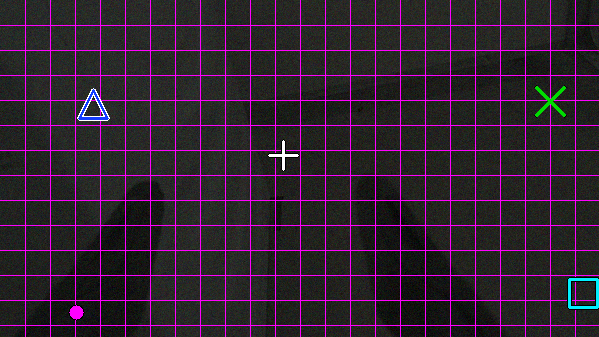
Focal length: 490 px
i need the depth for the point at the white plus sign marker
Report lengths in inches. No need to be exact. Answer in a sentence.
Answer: From the lens, the point at the white plus sign marker is about 34 in away.
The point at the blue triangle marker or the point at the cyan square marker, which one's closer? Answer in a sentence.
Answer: Of the point at the cyan square marker and the point at the blue triangle marker, the camera is closer to the point at the blue triangle marker.
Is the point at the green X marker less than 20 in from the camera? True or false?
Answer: false
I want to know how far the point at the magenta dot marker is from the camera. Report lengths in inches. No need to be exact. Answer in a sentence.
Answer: From the viewpoint of this photo, the point at the magenta dot marker is 3 in away.
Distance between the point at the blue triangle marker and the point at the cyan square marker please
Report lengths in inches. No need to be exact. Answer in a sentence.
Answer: The distance of the point at the blue triangle marker from the point at the cyan square marker is about 22 in.
